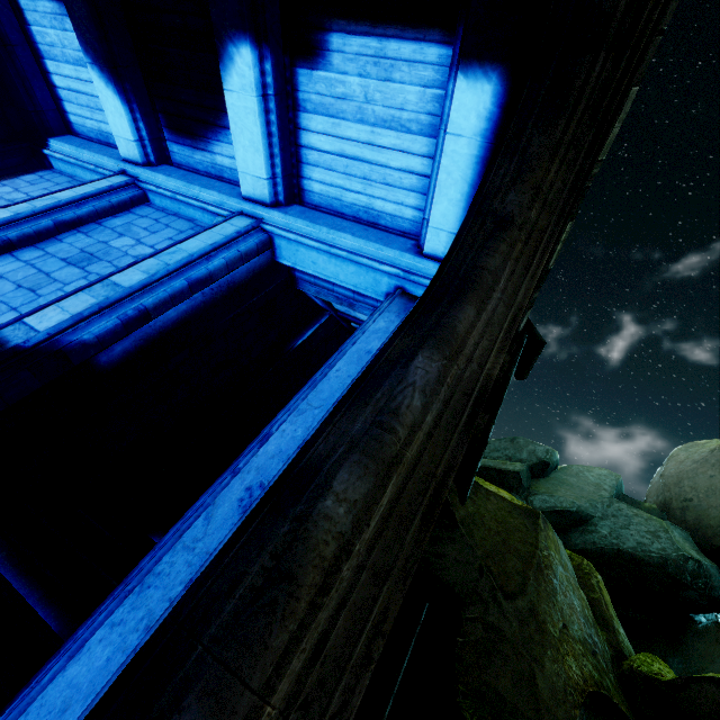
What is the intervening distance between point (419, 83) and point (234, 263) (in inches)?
135

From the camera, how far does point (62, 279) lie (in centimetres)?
512

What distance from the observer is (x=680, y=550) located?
1043cm

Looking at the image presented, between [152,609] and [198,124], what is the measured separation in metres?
7.09

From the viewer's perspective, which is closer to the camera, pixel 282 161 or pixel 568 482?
pixel 282 161

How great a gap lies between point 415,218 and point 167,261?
355 centimetres

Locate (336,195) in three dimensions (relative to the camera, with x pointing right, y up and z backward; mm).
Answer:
(-367, 2625, -5734)

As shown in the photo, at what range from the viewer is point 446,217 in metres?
4.55

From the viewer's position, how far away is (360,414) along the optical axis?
1.79m

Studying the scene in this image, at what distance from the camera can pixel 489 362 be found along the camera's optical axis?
222 cm

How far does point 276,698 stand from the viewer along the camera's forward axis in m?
1.02

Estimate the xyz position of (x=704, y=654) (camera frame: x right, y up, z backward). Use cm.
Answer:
(882, -753, -921)

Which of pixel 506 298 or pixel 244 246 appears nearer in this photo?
pixel 506 298

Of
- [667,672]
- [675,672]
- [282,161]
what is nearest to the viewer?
[667,672]

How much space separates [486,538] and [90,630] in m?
3.00

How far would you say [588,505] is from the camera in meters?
12.4

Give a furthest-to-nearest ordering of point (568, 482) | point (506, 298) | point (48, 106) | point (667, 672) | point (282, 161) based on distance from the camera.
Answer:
point (568, 482) > point (48, 106) > point (282, 161) > point (667, 672) > point (506, 298)

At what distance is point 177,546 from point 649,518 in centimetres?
1437

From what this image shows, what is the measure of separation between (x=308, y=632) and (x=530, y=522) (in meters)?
3.24

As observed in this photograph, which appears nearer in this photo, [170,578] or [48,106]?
[170,578]

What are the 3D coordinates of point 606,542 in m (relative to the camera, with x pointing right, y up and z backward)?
(7.87, -5.83, -11.48)

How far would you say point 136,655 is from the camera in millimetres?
1182

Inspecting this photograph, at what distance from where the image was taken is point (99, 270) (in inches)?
210
